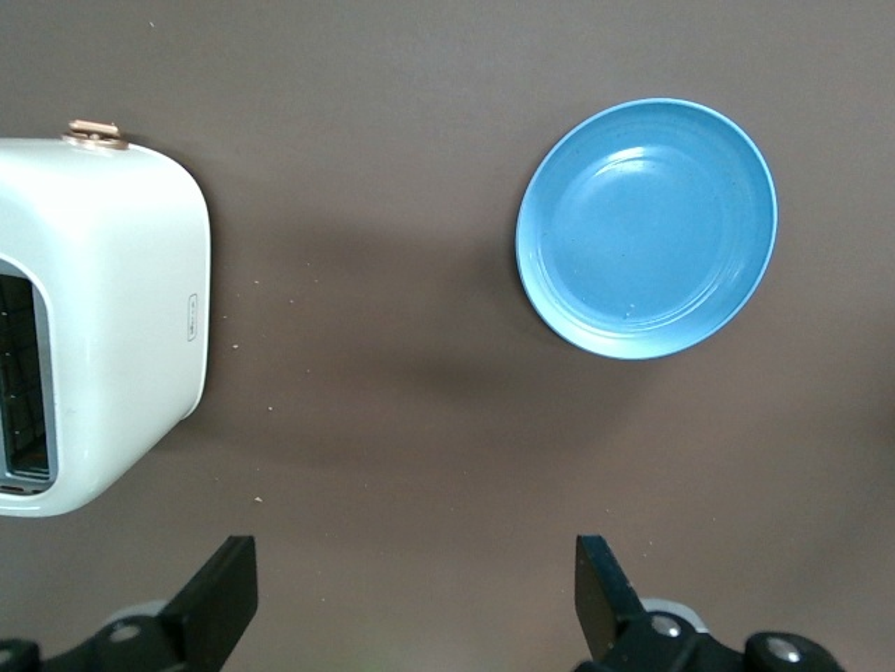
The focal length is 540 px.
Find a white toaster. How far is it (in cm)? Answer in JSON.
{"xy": [104, 220], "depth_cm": 30.2}
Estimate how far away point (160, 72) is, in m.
0.399
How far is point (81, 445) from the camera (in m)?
0.321
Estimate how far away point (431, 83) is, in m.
0.400
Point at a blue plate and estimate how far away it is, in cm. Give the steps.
Position in the image: (648, 227)
Opposite edges: (550, 325), (743, 132)
Apparent span = √((743 - 550)² + (325 - 132)²) = 273 px
Physical span ≈ 19.7 cm
Depth = focal length × physical span / apparent span = 540 × 19.7 / 273 = 39.0 cm
